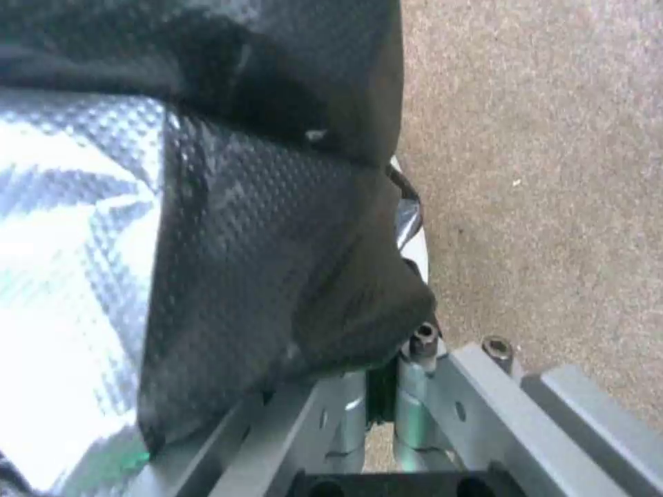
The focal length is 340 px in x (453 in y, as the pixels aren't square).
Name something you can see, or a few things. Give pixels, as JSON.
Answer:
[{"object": "bag", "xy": [262, 208]}]

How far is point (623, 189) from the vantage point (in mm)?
267

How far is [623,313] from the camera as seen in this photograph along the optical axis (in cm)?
25.5

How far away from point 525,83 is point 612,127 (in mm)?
74

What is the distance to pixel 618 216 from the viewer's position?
10.47 inches

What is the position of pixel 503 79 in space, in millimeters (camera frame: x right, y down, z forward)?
(163, -120, 317)

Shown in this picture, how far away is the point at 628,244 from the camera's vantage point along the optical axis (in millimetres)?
261

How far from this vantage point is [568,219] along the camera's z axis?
27.9cm

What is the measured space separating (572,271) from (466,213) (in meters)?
0.09

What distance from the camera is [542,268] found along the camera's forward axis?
11.08 inches

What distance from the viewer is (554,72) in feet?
0.98

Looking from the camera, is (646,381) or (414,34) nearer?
(646,381)

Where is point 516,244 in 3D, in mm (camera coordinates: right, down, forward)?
(161, -2, 292)

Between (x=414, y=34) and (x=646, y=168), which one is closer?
(x=646, y=168)

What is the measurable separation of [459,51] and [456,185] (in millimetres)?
107

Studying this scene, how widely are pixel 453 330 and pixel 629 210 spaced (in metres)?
0.15

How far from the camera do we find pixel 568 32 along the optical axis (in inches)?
11.83
